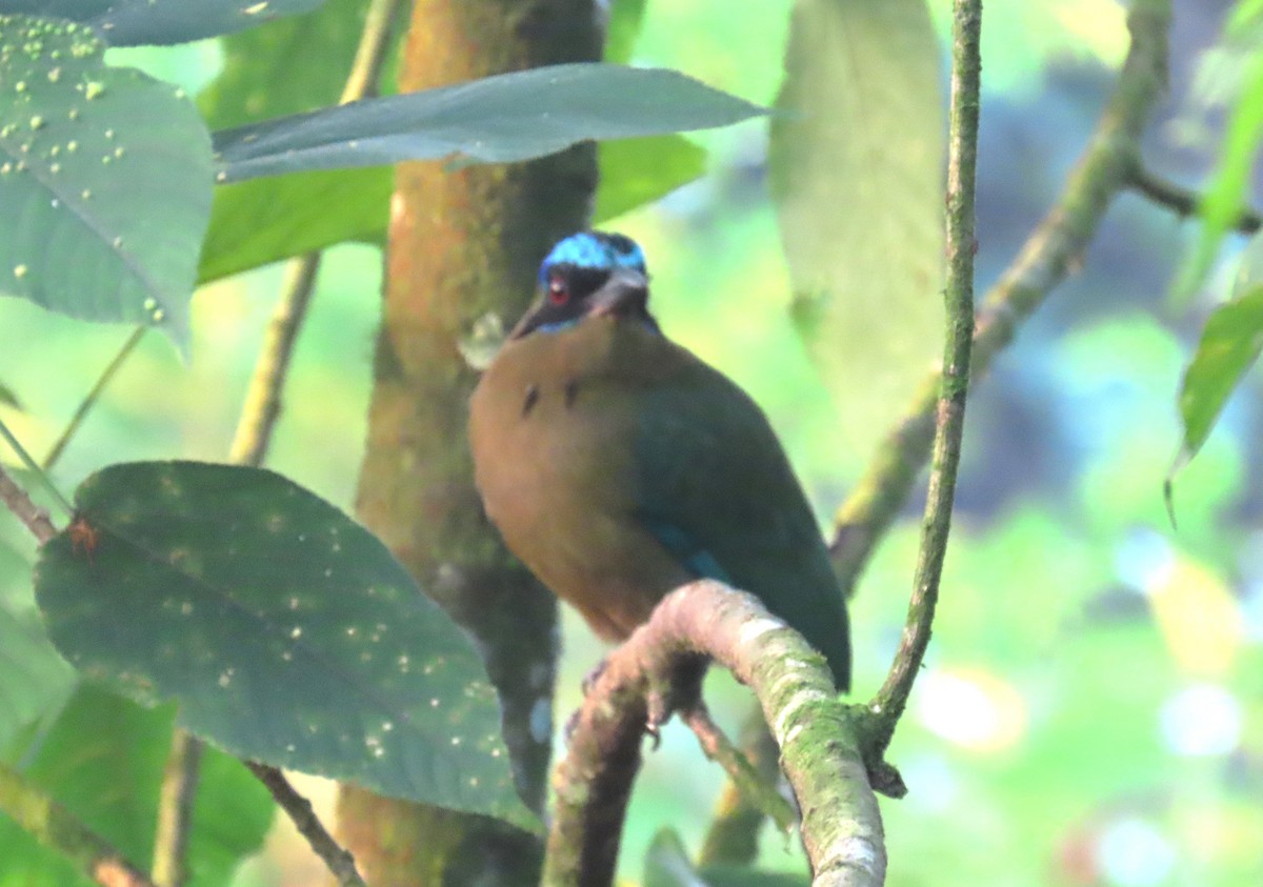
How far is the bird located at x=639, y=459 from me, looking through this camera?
772 millimetres.
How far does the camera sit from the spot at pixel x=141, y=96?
441 millimetres.
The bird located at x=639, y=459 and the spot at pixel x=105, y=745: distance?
211 millimetres.
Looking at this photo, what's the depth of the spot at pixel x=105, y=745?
622 millimetres.
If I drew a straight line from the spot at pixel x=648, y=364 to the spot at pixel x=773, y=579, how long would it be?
80 millimetres.
